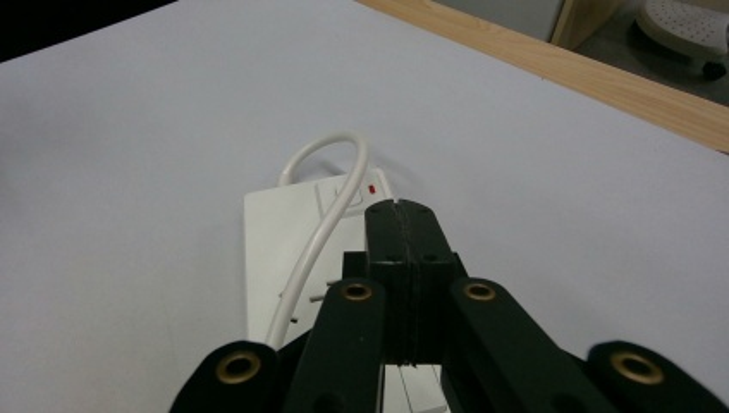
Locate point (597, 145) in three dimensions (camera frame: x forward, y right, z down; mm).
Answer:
(266, 167, -43)

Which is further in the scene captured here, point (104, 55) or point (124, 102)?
point (104, 55)

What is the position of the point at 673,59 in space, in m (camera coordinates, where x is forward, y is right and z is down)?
(1.400, 1.167, -0.554)

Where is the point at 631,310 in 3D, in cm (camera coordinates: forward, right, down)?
(19.0, 13.7, 5.4)

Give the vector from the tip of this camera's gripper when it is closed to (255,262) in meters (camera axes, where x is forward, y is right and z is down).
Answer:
(0.077, -0.064, 0.022)

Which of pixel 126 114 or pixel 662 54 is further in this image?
pixel 662 54

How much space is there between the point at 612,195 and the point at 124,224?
31.3 centimetres

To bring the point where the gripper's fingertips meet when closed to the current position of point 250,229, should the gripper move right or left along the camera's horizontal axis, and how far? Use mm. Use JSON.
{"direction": "left", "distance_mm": 71}

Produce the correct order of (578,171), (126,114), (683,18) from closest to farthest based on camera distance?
(578,171) → (126,114) → (683,18)

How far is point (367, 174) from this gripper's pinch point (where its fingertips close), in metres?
0.11

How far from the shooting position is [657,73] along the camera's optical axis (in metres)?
1.35

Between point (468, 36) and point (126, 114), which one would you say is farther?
point (468, 36)

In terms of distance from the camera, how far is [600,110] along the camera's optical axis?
29.0 cm

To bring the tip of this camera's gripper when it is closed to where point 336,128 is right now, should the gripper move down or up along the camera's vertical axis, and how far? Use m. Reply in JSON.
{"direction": "up", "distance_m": 0.067}

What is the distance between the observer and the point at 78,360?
186 mm

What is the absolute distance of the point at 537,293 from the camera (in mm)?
198

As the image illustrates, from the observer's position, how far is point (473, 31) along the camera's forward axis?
0.41 m

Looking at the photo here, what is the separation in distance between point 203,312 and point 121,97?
0.783 ft

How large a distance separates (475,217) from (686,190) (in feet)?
0.46

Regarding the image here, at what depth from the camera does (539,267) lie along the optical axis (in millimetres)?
208

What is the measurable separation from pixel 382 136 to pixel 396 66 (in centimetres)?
9.9

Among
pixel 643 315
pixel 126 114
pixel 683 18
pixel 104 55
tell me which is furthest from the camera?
pixel 683 18

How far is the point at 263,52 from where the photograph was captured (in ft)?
1.20

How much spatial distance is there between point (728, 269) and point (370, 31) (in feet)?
1.11

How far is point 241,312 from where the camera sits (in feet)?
0.65

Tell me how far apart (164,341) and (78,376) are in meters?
0.04

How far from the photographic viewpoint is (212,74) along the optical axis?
345 mm
